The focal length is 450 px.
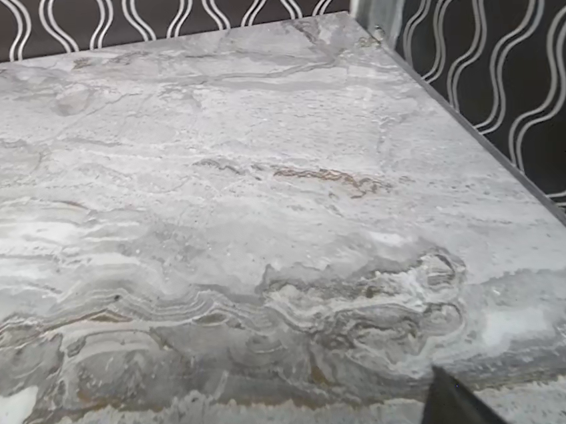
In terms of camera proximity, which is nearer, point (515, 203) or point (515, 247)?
point (515, 247)

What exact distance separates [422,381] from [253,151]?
160 millimetres

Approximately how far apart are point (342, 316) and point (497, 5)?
273mm

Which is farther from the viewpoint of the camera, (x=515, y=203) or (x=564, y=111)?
(x=564, y=111)

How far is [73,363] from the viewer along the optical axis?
203 millimetres

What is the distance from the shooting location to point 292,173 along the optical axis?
0.29 meters

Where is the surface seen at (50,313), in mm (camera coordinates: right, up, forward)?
(-118, -47, 216)

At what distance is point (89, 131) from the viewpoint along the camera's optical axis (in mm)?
309

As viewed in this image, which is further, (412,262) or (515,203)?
(515,203)

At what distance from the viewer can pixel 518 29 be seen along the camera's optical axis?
1.151 ft

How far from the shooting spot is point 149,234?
254 millimetres

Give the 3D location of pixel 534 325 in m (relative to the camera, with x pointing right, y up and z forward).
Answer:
(0.112, -0.046, 0.238)

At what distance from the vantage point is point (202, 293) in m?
0.23

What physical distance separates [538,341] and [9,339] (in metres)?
0.24

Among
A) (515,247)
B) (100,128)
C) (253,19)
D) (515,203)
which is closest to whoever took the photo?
(515,247)

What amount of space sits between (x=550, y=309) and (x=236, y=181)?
0.558 ft

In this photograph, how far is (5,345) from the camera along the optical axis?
20.4 centimetres

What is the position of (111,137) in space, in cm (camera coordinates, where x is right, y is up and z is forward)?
(-12.5, 5.1, 30.6)

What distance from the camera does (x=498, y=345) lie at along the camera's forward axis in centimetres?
23.0

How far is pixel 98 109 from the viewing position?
32.7 centimetres

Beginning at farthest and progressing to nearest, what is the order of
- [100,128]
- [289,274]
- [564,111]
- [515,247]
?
1. [564,111]
2. [100,128]
3. [515,247]
4. [289,274]

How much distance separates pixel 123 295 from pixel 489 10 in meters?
0.34

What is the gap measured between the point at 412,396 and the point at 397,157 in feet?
0.48
